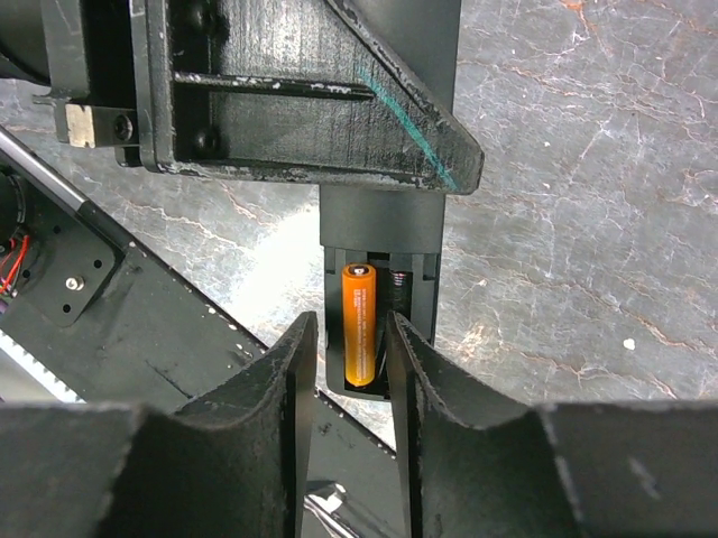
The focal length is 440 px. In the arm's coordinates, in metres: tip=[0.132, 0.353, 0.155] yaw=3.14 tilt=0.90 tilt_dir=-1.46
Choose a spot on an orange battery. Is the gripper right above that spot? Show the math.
Orange battery: at (357, 275)
Going straight down, the gripper lands at: (350, 323)
Offset right in the picture ≈ 0.005 m
Offset up in the picture ≈ 0.017 m
Picture right, in the arm's axes = (cos(yaw), sin(yaw)) = (cos(3.14), sin(3.14)) = (-1.000, 0.002)
Picture up, in the arm's axes = (-sin(yaw), cos(yaw)) = (-0.002, -1.000)
Move = offset right × picture right + offset up × picture up = 0.005 × (-1.000, 0.002) + 0.017 × (-0.002, -1.000) = (-0.005, -0.017) m
New position = tip + move = (0.132, 0.353) + (-0.005, -0.017) = (0.127, 0.336) m
Length of the move = √((-0.005)² + (-0.017)²) = 0.018 m
Lined up (within 0.02 m)? 0.018 < 0.02, so yes
